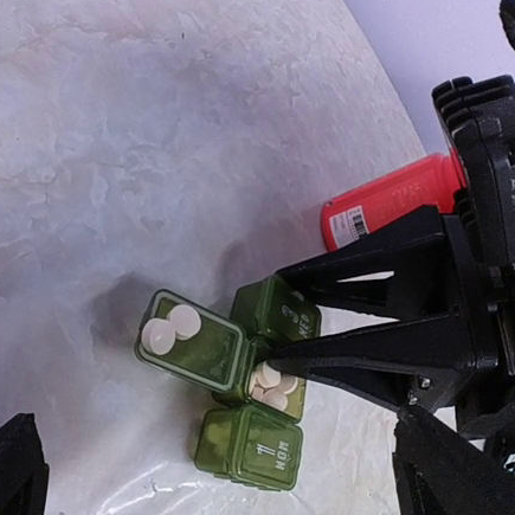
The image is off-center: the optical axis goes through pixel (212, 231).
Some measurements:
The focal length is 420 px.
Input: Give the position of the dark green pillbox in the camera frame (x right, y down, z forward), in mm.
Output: (13, 79, 138)
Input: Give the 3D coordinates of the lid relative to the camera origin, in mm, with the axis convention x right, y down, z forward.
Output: (-6, 42, 146)
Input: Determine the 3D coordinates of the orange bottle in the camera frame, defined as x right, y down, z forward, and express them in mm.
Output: (102, -17, 229)
